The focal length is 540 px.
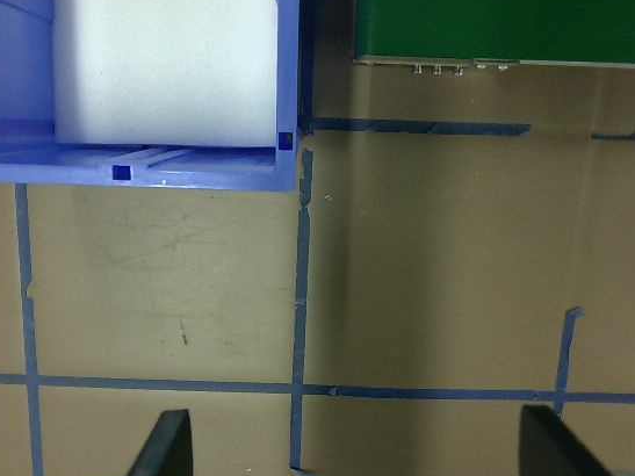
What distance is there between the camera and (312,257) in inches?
18.13

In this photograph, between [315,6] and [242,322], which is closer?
[315,6]

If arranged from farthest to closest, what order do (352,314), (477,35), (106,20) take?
(352,314) > (106,20) > (477,35)

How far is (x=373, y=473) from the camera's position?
1.655 ft

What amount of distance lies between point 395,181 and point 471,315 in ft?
0.45

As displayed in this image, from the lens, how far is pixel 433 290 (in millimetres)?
467

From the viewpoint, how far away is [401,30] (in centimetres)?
35.7

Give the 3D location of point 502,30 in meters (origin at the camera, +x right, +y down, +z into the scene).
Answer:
(0.123, -0.138, 0.357)

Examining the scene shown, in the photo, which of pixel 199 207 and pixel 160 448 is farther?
pixel 199 207

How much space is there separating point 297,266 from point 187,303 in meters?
0.10

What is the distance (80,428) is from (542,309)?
430 mm

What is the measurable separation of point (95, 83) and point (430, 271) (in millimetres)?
307

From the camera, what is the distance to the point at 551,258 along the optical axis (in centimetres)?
46.1

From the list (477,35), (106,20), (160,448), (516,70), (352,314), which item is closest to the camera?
(160,448)

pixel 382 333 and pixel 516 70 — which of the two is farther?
pixel 382 333

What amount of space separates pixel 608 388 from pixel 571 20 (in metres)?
0.32

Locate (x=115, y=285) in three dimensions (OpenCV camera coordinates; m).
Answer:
(-0.175, 0.041, 0.465)

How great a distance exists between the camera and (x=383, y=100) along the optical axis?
0.43 meters

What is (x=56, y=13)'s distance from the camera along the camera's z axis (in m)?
0.39

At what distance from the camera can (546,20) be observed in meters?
0.36

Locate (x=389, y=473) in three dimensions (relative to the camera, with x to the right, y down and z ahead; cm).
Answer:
(6.7, 21.9, 50.5)

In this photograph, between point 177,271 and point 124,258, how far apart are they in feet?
0.15

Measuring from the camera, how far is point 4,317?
471 mm
